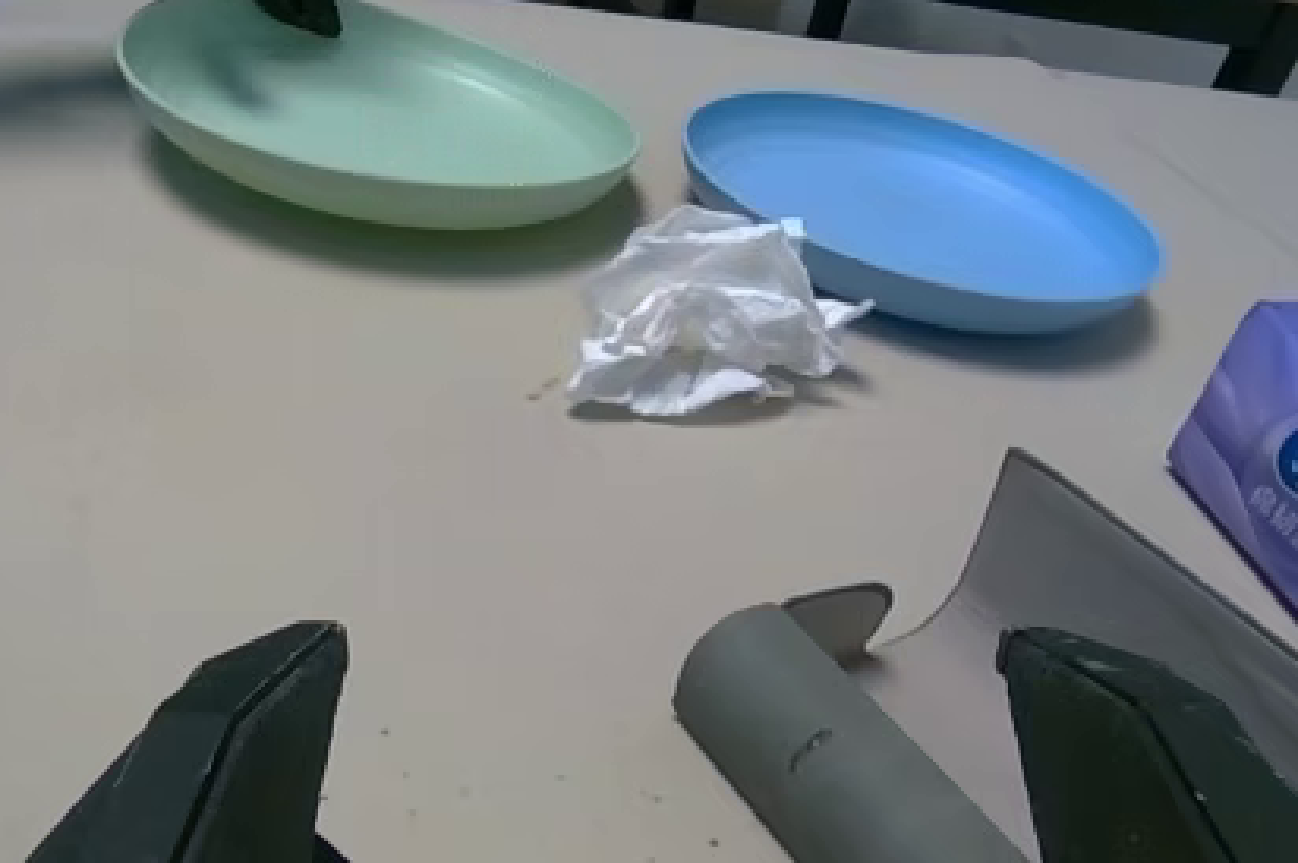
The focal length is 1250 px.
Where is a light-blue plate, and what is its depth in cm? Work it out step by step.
Position in the image: (943, 222)
Edge pixels: (685, 142), (1145, 287)
Apparent span = sqrt((1145 - 685)**2 + (287 - 142)**2) = 482 px
Real span ~ 18.1 cm
Distance = focal length * real span / apparent span = 1250 * 18.1 / 482 = 46.9 cm
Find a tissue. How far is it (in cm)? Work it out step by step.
Position in the image: (704, 307)
Edge pixels: (708, 405), (737, 218)
Apparent span = sqrt((737 - 708)**2 + (405 - 218)**2) = 189 px
Real span ~ 5.5 cm
Distance = focal length * real span / apparent span = 1250 * 5.5 / 189 = 36.4 cm
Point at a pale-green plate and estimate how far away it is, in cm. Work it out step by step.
Position in the image: (398, 121)
Edge pixels: (127, 32), (599, 197)
Apparent span = sqrt((599 - 127)**2 + (197 - 32)**2) = 500 px
Real span ~ 18.3 cm
Distance = focal length * real span / apparent span = 1250 * 18.3 / 500 = 45.8 cm
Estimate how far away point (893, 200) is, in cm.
51.7
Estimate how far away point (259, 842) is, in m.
0.096
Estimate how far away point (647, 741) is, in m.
0.254
